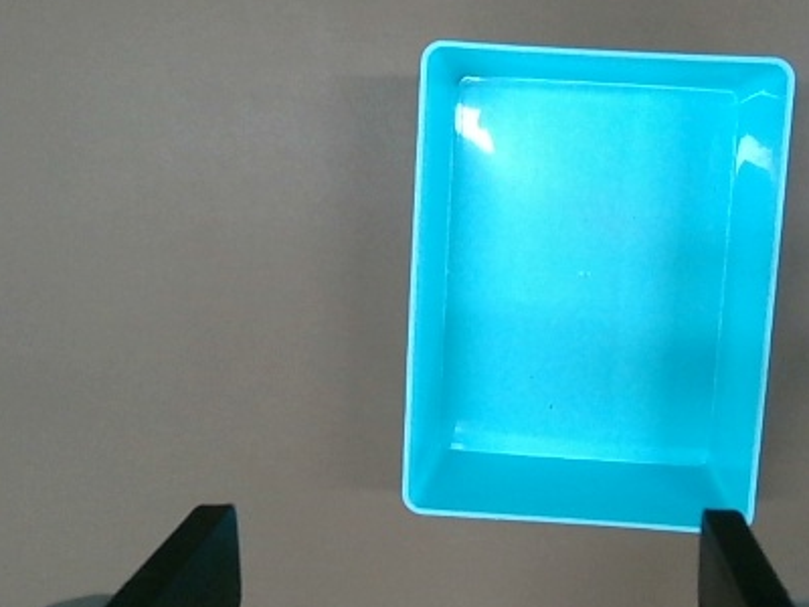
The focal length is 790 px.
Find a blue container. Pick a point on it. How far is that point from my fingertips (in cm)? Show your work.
Where the fingertips would meet: at (468, 554), depth ≈ 16.4 cm
Blue container: at (599, 207), depth ≈ 61.6 cm
Forward = object depth - fingertip depth = 61.6 - 16.4 = 45.2 cm
Right of the fingertips ≈ 7.4 cm
Down from the fingertips ≈ -10.2 cm
Distance = sqrt(forward^2 + right^2 + down^2) = sqrt(45.2^2 + 7.4^2 + (-10.2)^2) = 46.9 cm
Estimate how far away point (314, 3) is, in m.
0.61
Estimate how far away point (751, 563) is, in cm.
12.8
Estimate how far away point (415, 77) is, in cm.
61.1
